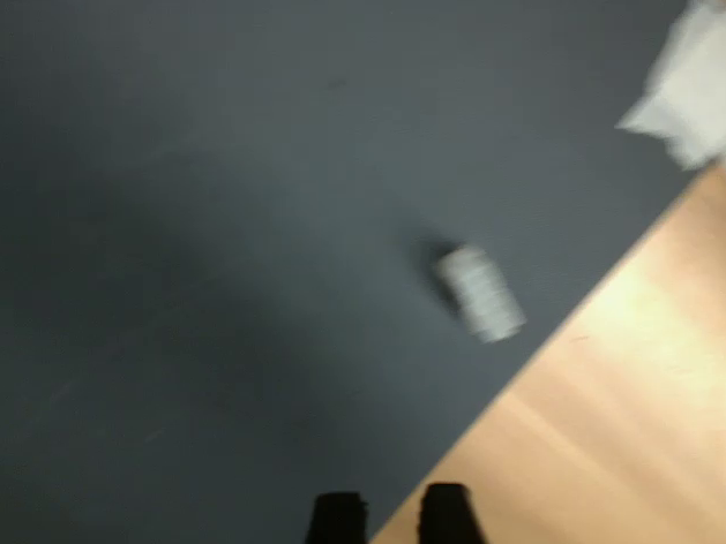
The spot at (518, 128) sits 228 mm from the camera.
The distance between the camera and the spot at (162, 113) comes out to 211 mm.
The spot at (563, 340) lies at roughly 246 mm from the camera.
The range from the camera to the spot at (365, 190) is 224 mm.
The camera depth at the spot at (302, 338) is 232 mm.
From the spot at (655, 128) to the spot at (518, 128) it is 47 mm.
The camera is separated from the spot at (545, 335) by 244 mm.
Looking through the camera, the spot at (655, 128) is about 234 mm away.
